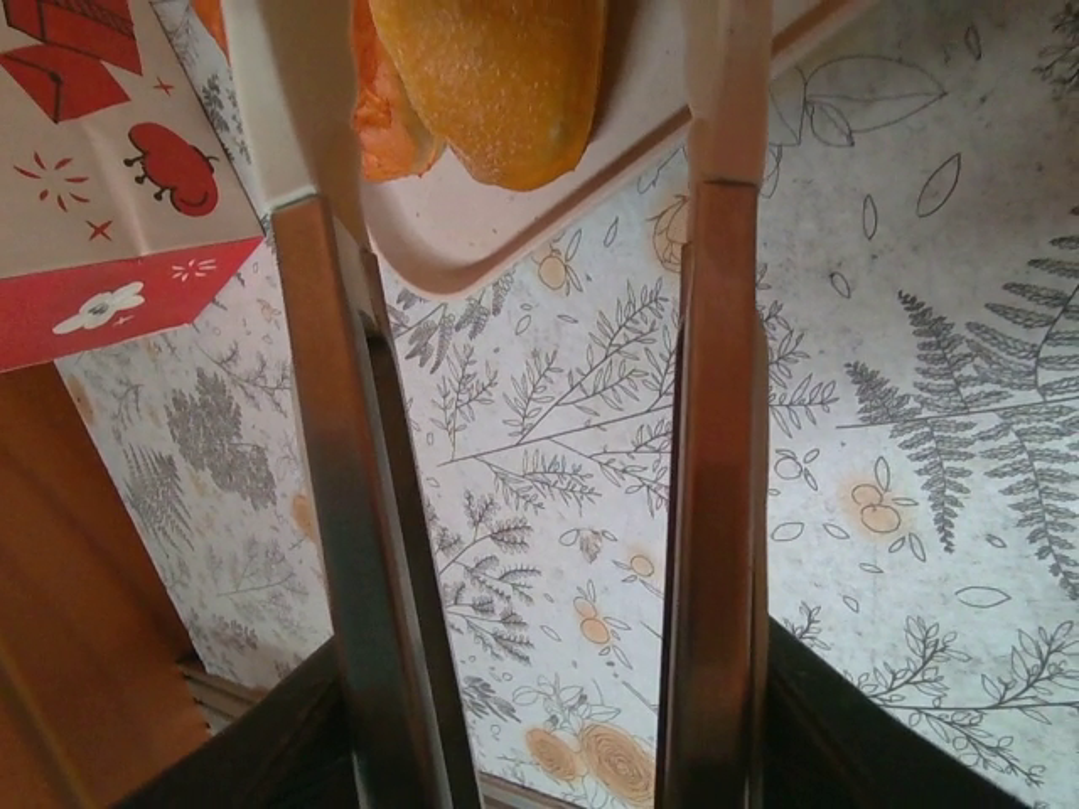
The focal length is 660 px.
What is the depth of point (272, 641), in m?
0.467
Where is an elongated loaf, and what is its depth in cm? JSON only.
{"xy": [499, 75], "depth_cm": 13.0}
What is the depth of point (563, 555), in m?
0.235
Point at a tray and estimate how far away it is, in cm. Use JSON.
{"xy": [444, 228], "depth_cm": 20.9}
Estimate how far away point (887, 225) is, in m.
0.134
